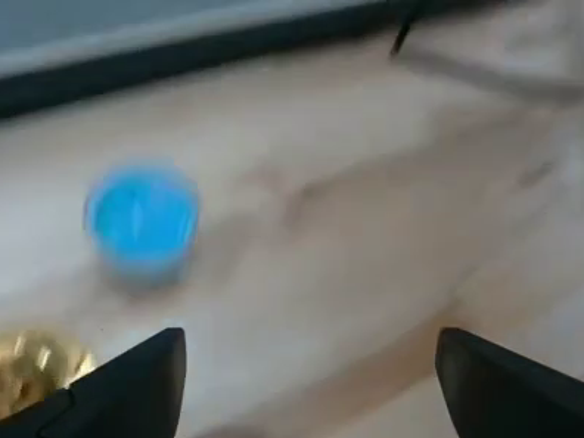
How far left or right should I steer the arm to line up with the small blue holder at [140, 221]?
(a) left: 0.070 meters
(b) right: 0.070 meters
(a) left: 0.070 meters
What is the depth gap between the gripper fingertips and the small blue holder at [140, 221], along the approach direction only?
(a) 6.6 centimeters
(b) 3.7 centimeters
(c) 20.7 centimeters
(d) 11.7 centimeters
(d) 11.7 centimeters
